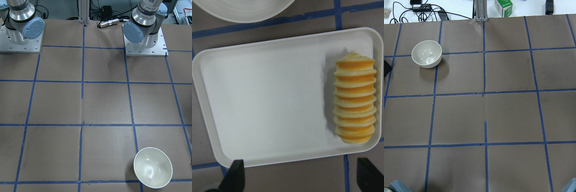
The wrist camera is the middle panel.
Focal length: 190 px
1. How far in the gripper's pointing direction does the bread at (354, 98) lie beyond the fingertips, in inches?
About 5.1 in
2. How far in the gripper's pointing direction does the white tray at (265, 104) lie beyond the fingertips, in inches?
About 6.8 in
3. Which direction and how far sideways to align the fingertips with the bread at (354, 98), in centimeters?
Right by 9.4 cm
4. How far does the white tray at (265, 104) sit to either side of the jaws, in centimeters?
Left by 4.8 cm
